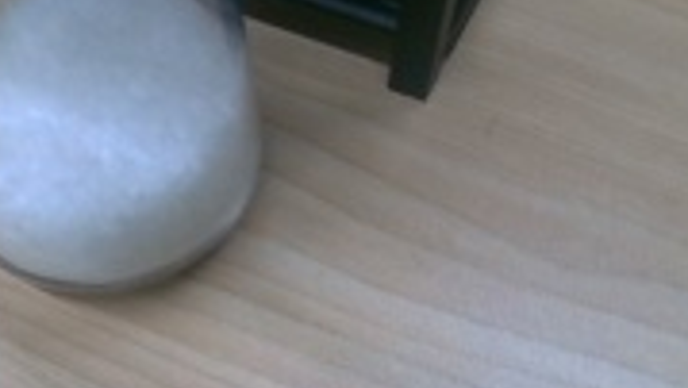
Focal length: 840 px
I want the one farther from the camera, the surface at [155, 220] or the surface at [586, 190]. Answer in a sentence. The surface at [586, 190] lies farther out.
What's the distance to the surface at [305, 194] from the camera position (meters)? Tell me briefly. Approximately 0.205 m.
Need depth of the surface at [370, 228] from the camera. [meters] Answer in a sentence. It's roughly 0.201 m from the lens.
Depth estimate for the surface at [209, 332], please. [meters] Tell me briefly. About 0.182 m.
